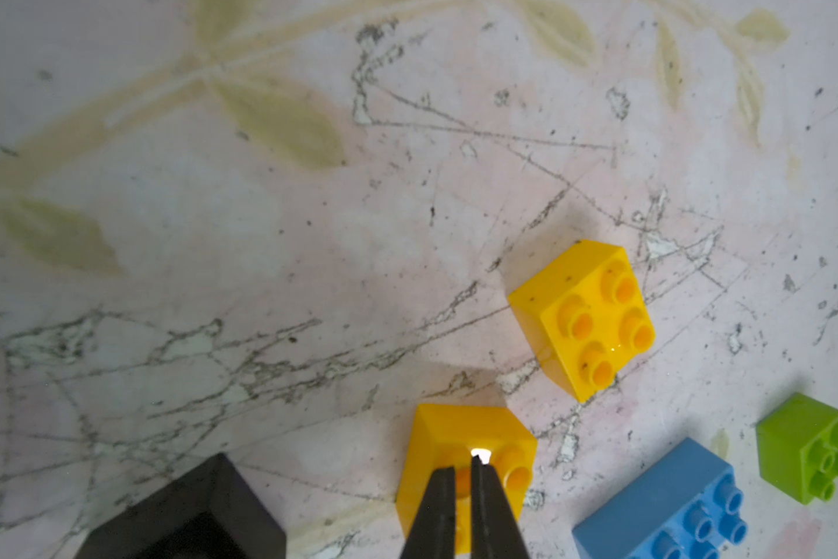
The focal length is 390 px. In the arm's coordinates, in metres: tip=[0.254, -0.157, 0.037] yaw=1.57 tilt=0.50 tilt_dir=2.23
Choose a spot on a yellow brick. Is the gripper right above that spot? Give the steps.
Yellow brick: at (458, 431)
Where the gripper would land: (459, 483)
Gap right in the image ≈ 0.003 m
Gap up in the image ≈ 0.009 m
Image right, in the arm's axes = (cos(yaw), sin(yaw)) = (cos(1.57), sin(1.57)) = (0.001, 1.000)
Image up, in the arm's axes = (-sin(yaw), cos(yaw)) = (-1.000, 0.001)
Move = gap right · image right + gap up · image up = 0.003 · (0.001, 1.000) + 0.009 · (-1.000, 0.001) = (-0.009, 0.003) m
Goal = tip + move = (0.254, -0.157) + (-0.009, 0.003) = (0.245, -0.154) m
Distance to move = √((-0.009)² + 0.003²) = 0.009 m
Lined up (within 0.02 m)? 0.009 < 0.02, so yes
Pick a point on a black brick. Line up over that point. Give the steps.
Black brick: at (173, 546)
Where the gripper would land: (459, 483)
Gap right in the image ≈ -0.059 m
Gap up in the image ≈ 0.003 m
Image right, in the arm's axes = (cos(yaw), sin(yaw)) = (cos(1.57), sin(1.57)) = (0.001, 1.000)
Image up, in the arm's axes = (-sin(yaw), cos(yaw)) = (-1.000, 0.001)
Move = gap right · image right + gap up · image up = -0.059 · (0.001, 1.000) + 0.003 · (-1.000, 0.001) = (-0.003, -0.059) m
Goal = tip + move = (0.254, -0.157) + (-0.003, -0.059) = (0.251, -0.216) m
Distance to move = √((-0.003)² + (-0.059)²) = 0.059 m
Already lined up (within 0.02 m)? 0.059 ≥ 0.02, so no
